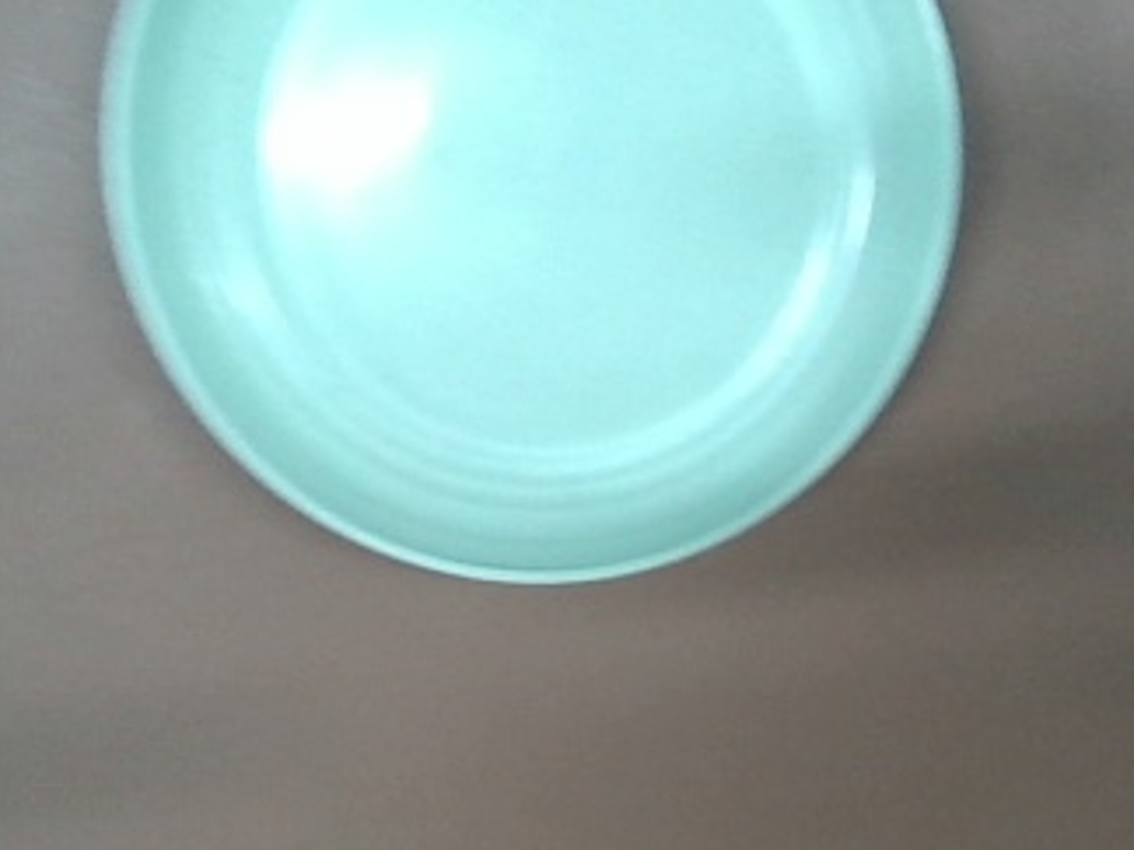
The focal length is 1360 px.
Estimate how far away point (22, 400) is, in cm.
35.4
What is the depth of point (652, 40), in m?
0.329
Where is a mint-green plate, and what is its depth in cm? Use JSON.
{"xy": [533, 155], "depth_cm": 33.7}
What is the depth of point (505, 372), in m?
0.352
